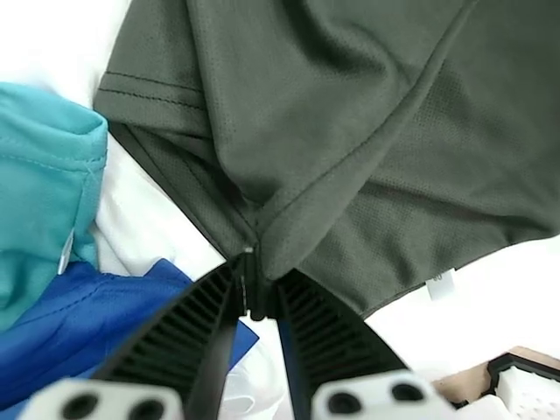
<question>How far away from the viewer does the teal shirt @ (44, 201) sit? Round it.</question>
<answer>16 centimeters</answer>
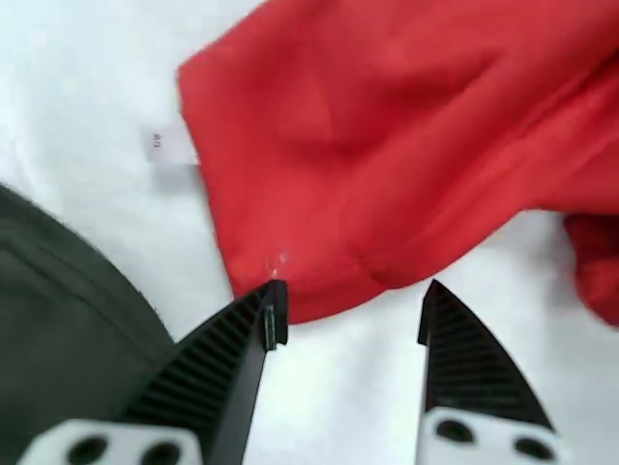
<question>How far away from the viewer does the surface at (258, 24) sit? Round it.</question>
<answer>14 centimeters</answer>
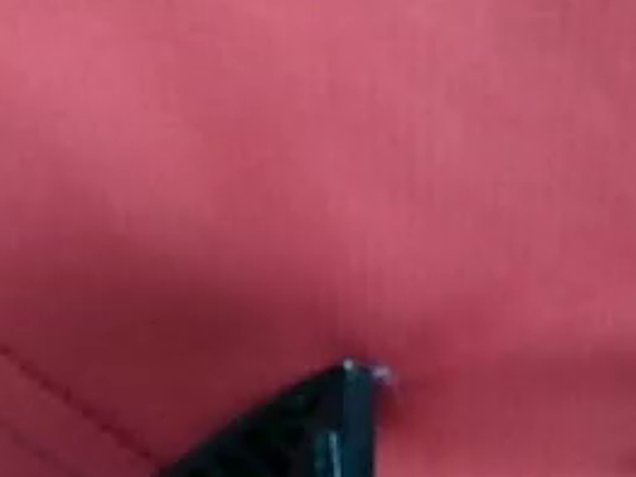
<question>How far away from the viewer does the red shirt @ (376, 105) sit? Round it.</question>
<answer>10 centimeters</answer>
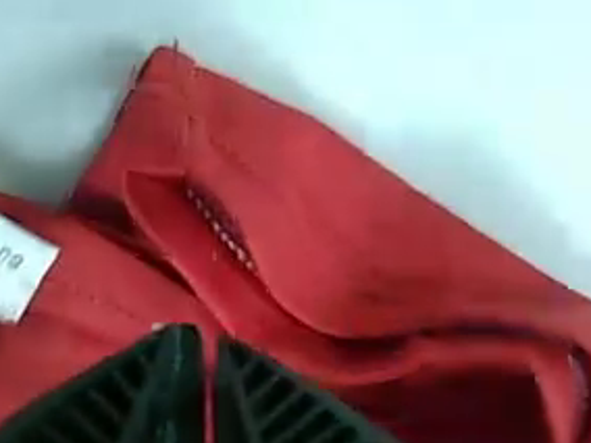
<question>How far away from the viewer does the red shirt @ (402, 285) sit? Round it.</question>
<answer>18 centimeters</answer>
